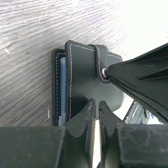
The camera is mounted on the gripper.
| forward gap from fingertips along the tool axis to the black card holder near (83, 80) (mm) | 7 |
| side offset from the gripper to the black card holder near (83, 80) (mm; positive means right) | -11 |
